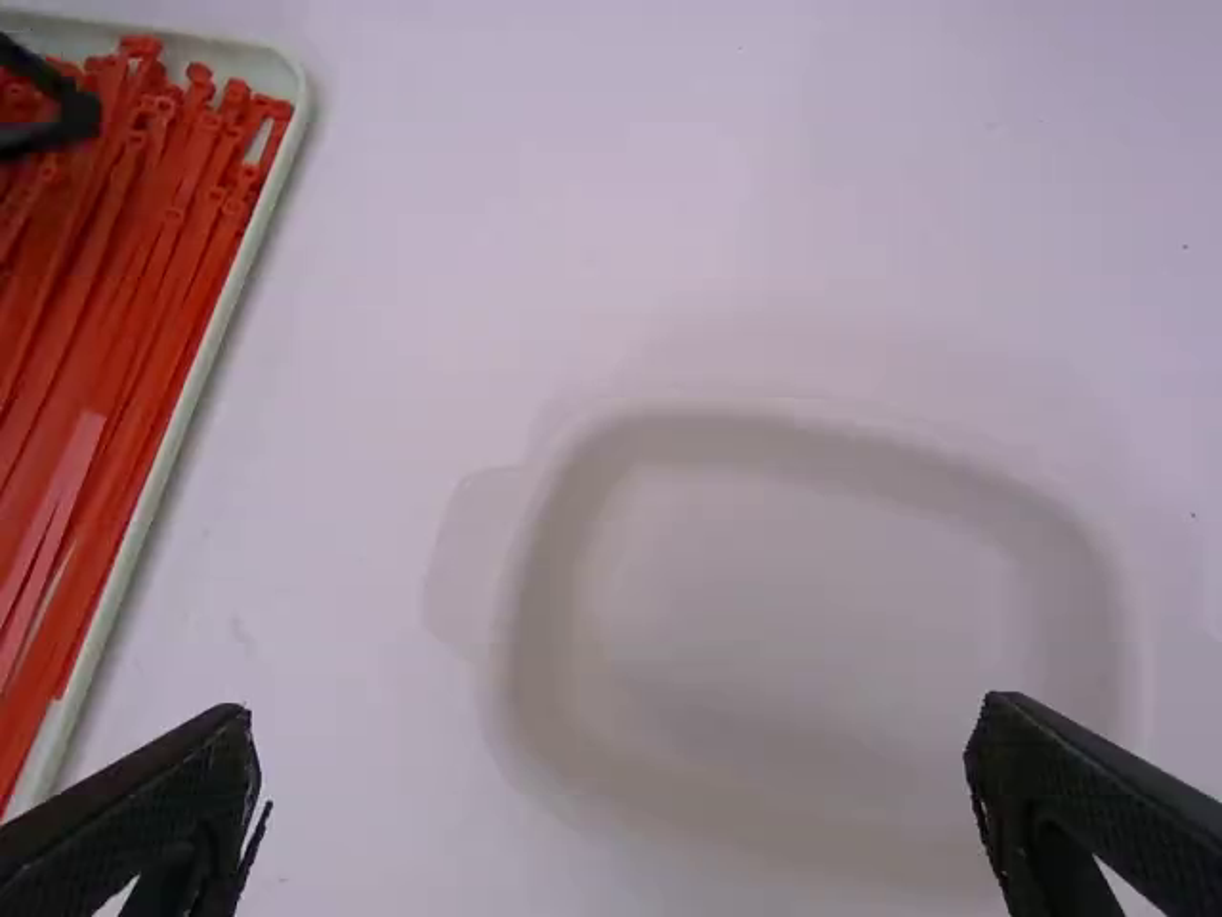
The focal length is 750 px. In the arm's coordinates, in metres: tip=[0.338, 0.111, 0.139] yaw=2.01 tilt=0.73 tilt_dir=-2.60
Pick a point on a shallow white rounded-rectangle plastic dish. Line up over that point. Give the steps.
Shallow white rounded-rectangle plastic dish: at (69, 39)
Going straight down, the gripper lands at: (668, 702)
Offset right in the image ≈ -0.281 m
Offset up in the image ≈ 0.310 m
Image right, in the arm's axes = (cos(yaw), sin(yaw)) = (cos(2.01), sin(2.01)) = (-0.425, 0.905)
Image up, in the arm's axes = (-sin(yaw), cos(yaw)) = (-0.905, -0.425)
Move = offset right · image right + offset up · image up = -0.281 · (-0.425, 0.905) + 0.310 · (-0.905, -0.425) = (-0.161, -0.386) m
Goal = tip + move = (0.338, 0.111) + (-0.161, -0.386) = (0.177, -0.275) m
Distance to move = √((-0.161)² + (-0.386)²) = 0.418 m
Lined up before the move (within 0.02 m)? 0.418 ≥ 0.02, so no
